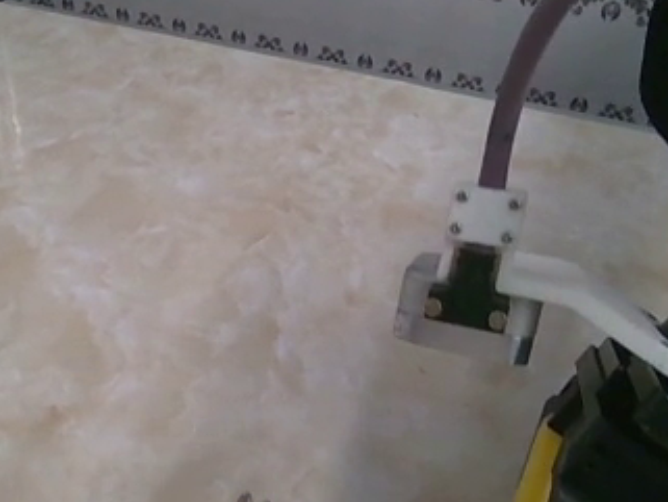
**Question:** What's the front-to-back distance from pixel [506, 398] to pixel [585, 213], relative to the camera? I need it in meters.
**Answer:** 0.126 m

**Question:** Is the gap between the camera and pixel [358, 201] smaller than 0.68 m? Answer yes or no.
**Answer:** yes

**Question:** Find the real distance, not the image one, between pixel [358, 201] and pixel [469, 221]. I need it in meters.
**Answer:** 0.282 m

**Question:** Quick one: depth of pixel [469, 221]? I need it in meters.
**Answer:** 0.233 m

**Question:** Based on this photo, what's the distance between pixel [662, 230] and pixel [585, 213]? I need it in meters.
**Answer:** 0.044 m

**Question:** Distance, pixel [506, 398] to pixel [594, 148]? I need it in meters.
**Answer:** 0.250 m

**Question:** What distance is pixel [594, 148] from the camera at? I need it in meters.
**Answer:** 0.586 m

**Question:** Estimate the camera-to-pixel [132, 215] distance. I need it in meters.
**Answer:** 0.481 m

